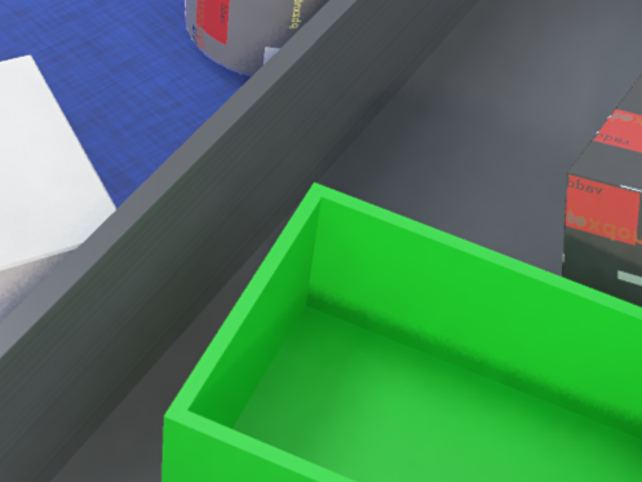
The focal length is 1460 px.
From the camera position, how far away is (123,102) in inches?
20.49

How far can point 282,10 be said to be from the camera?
50.8cm

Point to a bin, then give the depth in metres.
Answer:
[428,408], 0.437 metres

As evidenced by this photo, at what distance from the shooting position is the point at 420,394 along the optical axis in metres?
0.440

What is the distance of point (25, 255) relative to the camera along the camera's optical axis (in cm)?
43.0

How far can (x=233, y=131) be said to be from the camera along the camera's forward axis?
16.28 inches

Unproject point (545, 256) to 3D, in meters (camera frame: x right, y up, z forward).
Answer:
(0.075, -0.005, 0.488)

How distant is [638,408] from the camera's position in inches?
16.88

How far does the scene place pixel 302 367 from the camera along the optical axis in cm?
44.3

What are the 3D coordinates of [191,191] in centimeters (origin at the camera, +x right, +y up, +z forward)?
(-3.6, 1.4, 40.7)

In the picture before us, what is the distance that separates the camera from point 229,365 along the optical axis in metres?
0.393
